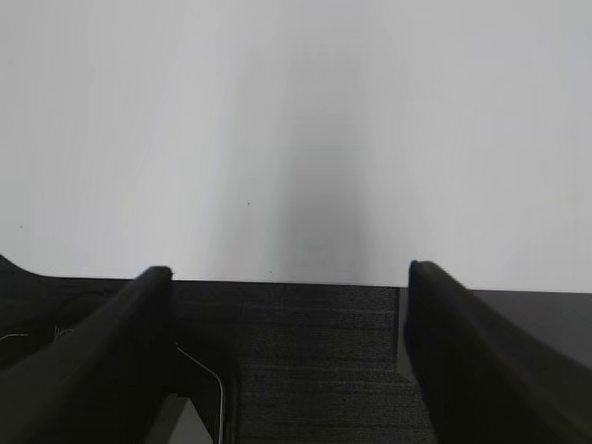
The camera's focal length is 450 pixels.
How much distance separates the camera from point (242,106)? 28.4 centimetres
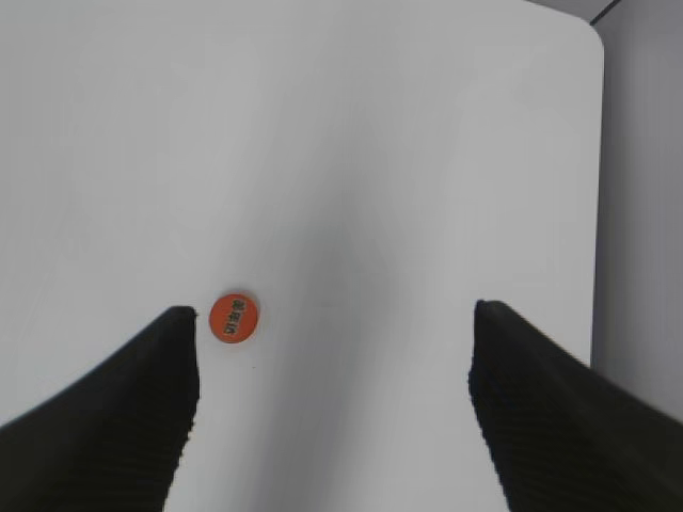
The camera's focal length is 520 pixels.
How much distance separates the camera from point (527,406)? 9.3 centimetres
